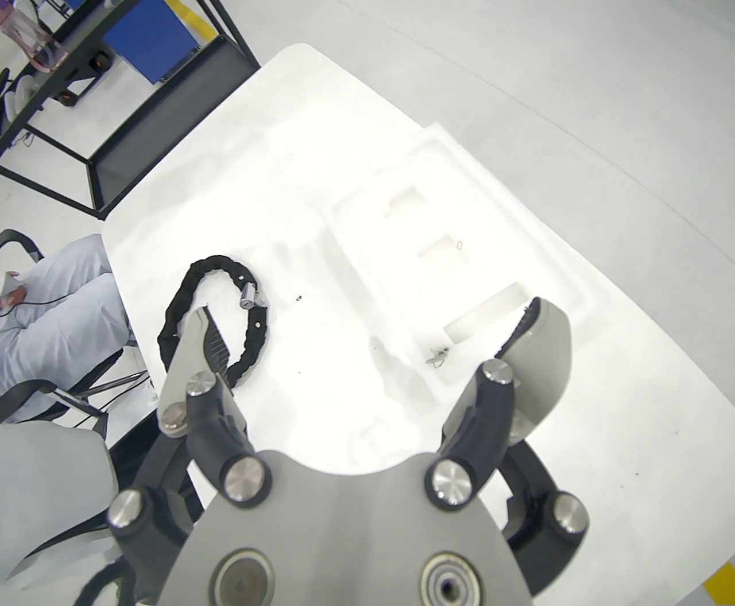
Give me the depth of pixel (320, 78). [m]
Maybe 0.497 m.

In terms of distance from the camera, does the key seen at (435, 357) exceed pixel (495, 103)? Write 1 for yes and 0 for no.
0

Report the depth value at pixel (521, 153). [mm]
1009 mm from the camera.

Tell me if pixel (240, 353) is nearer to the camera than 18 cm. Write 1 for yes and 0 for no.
0

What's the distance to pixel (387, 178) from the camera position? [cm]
Looks like 37.1 cm.

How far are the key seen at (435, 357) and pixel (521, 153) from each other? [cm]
Close to 105.9 cm.

